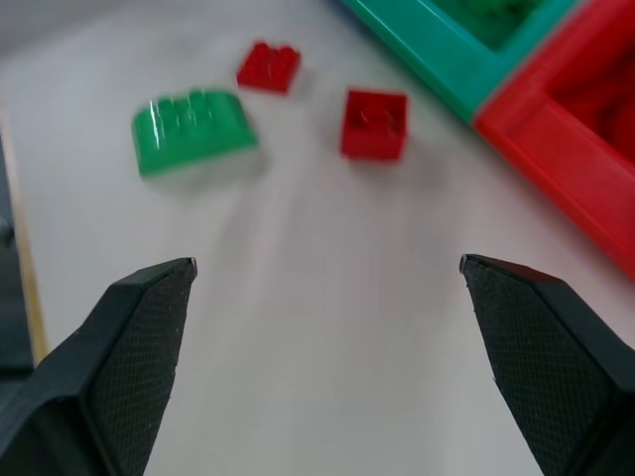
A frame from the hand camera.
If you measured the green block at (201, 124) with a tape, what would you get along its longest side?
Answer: 60 mm or so.
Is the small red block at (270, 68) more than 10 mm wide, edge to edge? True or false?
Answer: true
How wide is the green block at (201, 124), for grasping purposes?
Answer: Looks like 36 mm.
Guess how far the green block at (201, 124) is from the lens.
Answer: The depth is 203 mm.
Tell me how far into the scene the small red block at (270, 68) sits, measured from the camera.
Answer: Maybe 233 mm.
